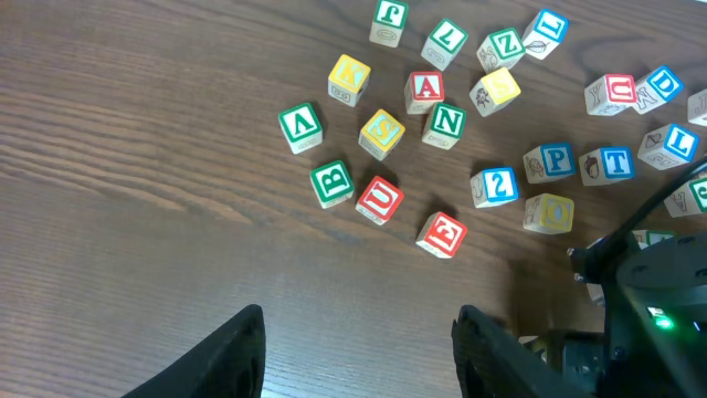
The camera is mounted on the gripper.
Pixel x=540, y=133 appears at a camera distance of 36 cm.
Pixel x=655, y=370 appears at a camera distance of 19 cm.
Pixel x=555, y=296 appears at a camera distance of 33 cm.
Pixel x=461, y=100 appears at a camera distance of 36 cm.
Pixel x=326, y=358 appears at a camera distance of 31 cm.
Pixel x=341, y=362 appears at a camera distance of 31 cm.
